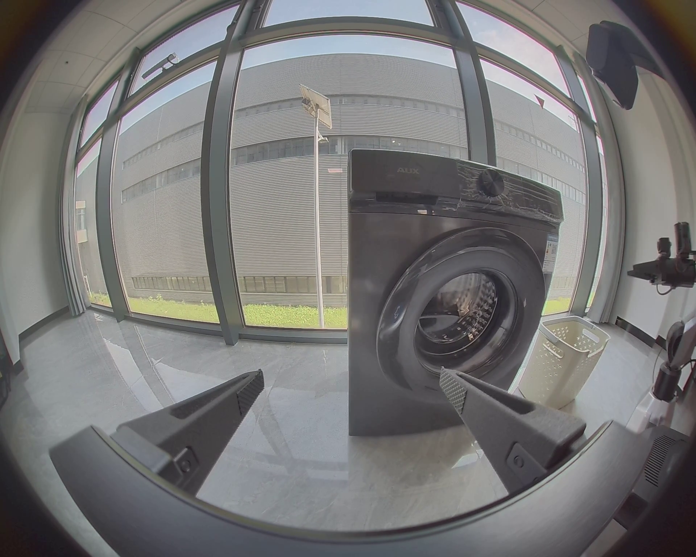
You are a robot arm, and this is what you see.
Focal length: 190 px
Judging by depth only, is the surface at (336,284) nearer to the viewer than the surface at (421,244)?
1: Yes
2: No
-> 2: No
Depth estimate for the surface at (448,121), please.
1: 31.1 inches
2: 20.0 inches
3: 8.3 inches
4: 12.9 inches
-> 1: 31.1 inches
What's the depth of the surface at (326,309) in this frame?
1: 64.8 inches
2: 43.3 inches
-> 2: 43.3 inches
Do you think the surface at (394,391) or the surface at (340,311) is closer to the camera?
1: the surface at (394,391)
2: the surface at (340,311)
-> 1: the surface at (394,391)
